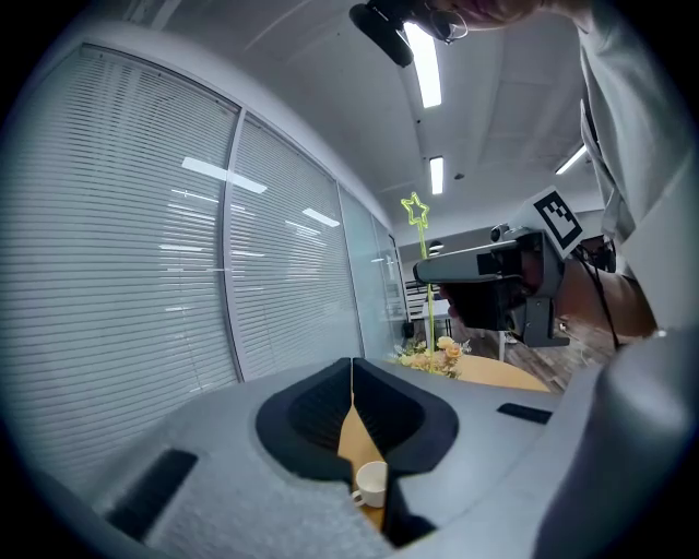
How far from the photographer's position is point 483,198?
10.211 ft

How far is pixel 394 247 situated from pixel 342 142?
2.500m

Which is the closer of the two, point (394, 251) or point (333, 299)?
point (333, 299)

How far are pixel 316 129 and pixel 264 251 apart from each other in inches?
58.94

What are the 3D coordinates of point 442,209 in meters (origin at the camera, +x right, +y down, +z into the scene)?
(2.256, -1.714, 3.526)

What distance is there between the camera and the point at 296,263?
92.7 centimetres

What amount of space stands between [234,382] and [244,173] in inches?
37.55

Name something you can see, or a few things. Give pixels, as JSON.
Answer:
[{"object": "cup", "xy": [371, 483]}]

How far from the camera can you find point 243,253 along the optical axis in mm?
638

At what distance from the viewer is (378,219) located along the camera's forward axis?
9.111ft

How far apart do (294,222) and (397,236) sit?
3448 mm

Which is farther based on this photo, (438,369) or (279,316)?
(279,316)

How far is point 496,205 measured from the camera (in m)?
3.022

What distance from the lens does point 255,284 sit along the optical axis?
673mm

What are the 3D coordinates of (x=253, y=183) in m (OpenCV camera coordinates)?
(-0.494, -0.492, 0.709)

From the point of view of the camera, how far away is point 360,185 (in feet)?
7.317

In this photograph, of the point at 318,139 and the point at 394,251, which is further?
the point at 394,251

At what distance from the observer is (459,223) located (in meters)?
3.432
